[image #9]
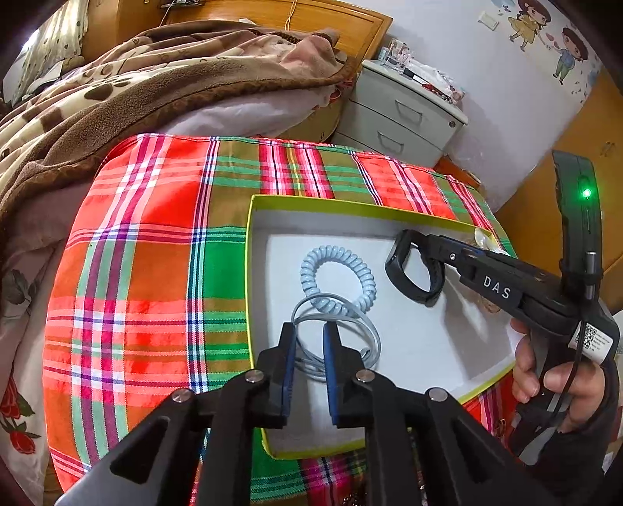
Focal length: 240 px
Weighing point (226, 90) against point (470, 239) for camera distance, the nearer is point (470, 239).
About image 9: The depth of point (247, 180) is 194 millimetres.
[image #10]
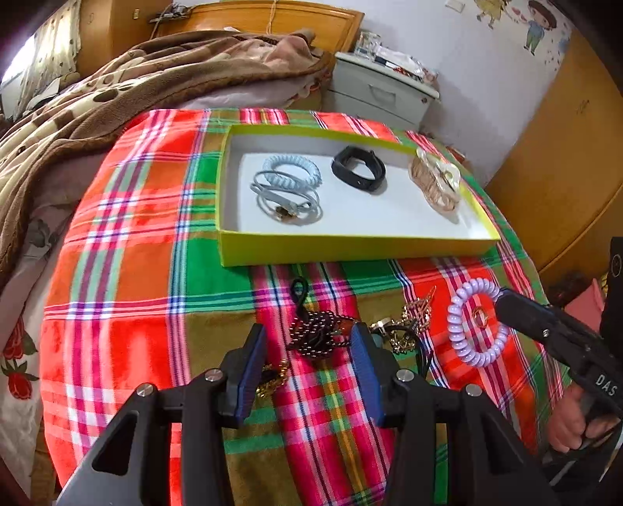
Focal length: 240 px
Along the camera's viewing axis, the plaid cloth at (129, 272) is 129 millimetres out.
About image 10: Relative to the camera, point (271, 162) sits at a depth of 211 millimetres.
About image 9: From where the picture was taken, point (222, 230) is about 163 millimetres away.
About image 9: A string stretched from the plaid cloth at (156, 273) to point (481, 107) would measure 1403 millimetres.
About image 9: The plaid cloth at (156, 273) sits 132 millimetres from the camera.
